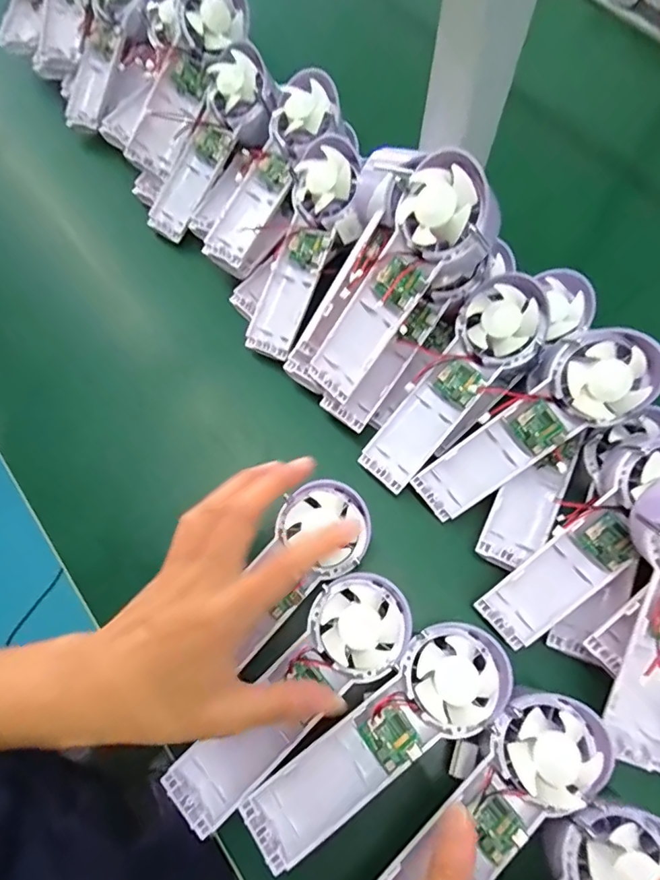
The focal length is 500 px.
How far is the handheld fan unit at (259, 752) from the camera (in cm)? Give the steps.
Edges: (394, 585), (188, 825)
Real size ~ 19.3 cm
Apparent size = sqrt((394 - 188)**2 + (825 - 585)**2) = 316 px
Depth = focal length * real size / apparent size = 500 * 19.3 / 316 = 30.5 cm
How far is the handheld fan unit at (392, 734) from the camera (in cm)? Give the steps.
Edges: (246, 828), (499, 645)
Real size ~ 18.9 cm
Apparent size = sqrt((499 - 246)**2 + (828 - 645)**2) = 312 px
Depth = focal length * real size / apparent size = 500 * 18.9 / 312 = 30.3 cm
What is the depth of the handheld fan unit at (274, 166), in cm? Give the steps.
Edges: (327, 74), (227, 272)
Real size ~ 19.2 cm
Apparent size = sqrt((327 - 227)**2 + (272 - 74)**2) = 222 px
Depth = focal length * real size / apparent size = 500 * 19.2 / 222 = 43.2 cm
